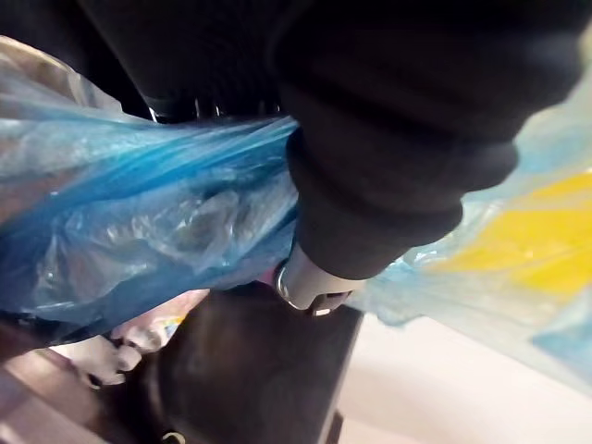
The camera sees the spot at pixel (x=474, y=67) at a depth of 0.079 metres.
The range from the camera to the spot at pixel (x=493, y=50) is 0.078 metres.
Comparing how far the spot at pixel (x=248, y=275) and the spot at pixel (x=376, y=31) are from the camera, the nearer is the spot at pixel (x=376, y=31).
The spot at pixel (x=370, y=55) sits 0.071 metres from the camera.
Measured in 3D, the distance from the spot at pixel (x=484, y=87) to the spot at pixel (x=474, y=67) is 0.007 metres.
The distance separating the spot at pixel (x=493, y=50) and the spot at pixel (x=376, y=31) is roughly 0.036 metres.
